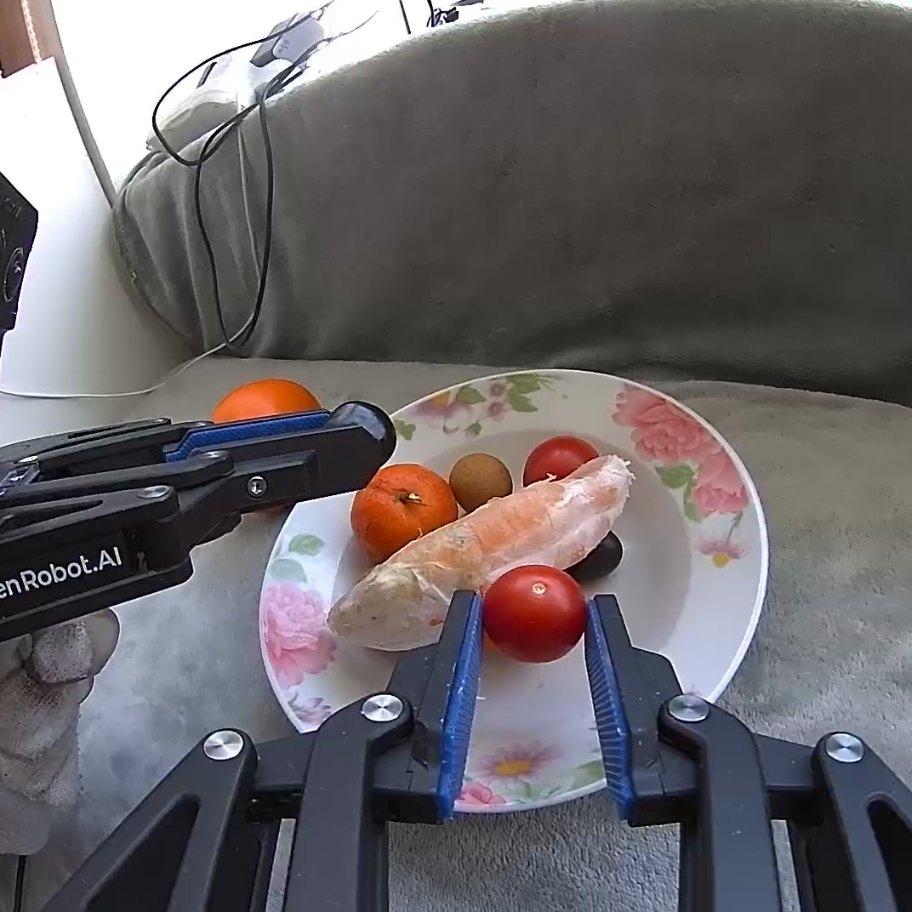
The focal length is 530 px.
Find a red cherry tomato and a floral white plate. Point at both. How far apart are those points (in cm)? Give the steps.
Red cherry tomato: pixel (536, 605), depth ≈ 11.6 cm
Floral white plate: pixel (687, 582), depth ≈ 15.9 cm
Offset across the image ≈ 4.9 cm
Depth offset = 15.9 - 11.6 = 4.3 cm
Distance = sqrt(offset across the image^2 + depth offset^2) = sqrt(4.9^2 + 4.3^2) = 6.5 cm
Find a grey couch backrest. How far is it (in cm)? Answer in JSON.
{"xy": [806, 190], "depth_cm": 17.9}
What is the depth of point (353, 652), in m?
0.168
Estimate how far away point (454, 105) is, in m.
0.207
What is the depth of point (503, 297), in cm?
28.8
